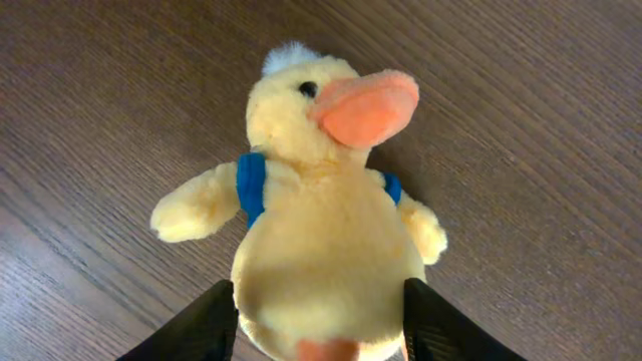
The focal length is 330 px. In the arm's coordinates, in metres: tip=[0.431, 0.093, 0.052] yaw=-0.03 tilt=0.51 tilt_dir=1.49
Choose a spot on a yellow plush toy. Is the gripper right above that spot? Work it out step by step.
Yellow plush toy: pixel (344, 237)
Going straight down, the gripper lands at: (319, 296)
Offset right in the picture ≈ 0.006 m
Offset up in the picture ≈ 0.017 m
Picture right, in the arm's axes = (cos(yaw), sin(yaw)) = (cos(-0.03), sin(-0.03)) = (1.000, -0.030)
Picture up, in the arm's axes = (-sin(yaw), cos(yaw)) = (0.030, 1.000)
Move = offset right × picture right + offset up × picture up = 0.006 × (1.000, -0.030) + 0.017 × (0.030, 1.000) = (0.007, 0.017) m
New position = tip + move = (0.431, 0.093) + (0.007, 0.017) = (0.438, 0.110) m
Distance to move = √(0.007² + 0.017²) = 0.018 m
Lined up (within 0.02 m)? 0.018 < 0.02, so yes
